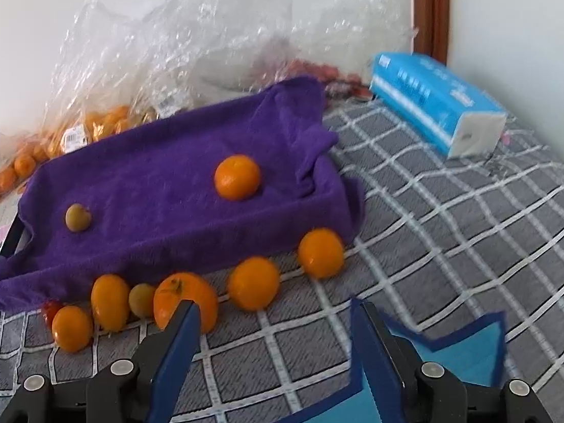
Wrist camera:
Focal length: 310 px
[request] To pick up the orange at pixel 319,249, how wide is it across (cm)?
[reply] about 3.0 centimetres
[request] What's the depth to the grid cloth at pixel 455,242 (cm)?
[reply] about 20.9 centimetres
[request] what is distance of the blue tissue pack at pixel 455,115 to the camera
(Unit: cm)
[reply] about 24.3 centimetres
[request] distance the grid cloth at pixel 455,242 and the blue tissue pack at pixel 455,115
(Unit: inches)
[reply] about 4.9 inches
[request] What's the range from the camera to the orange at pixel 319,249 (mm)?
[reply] about 202 millimetres
